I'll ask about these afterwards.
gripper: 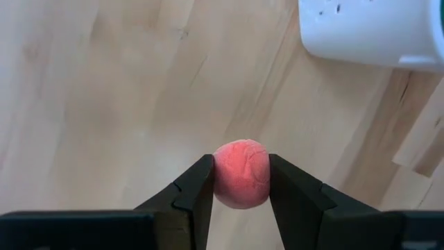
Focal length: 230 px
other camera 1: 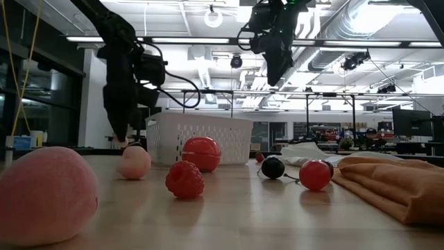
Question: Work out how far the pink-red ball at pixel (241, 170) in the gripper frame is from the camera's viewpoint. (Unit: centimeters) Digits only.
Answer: 9.5

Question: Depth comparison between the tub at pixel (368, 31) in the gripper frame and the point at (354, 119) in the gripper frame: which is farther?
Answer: point at (354, 119) in the gripper frame

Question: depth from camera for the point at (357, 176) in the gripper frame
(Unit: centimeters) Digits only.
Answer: 17.2

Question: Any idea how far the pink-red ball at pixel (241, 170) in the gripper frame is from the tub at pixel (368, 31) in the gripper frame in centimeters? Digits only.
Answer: 6.9

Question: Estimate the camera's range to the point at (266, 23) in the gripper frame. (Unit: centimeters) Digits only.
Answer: 13.3

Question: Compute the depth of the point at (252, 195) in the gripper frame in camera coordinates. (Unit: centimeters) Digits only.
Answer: 9.4

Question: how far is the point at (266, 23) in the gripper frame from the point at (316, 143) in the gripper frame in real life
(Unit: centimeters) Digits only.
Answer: 8.8

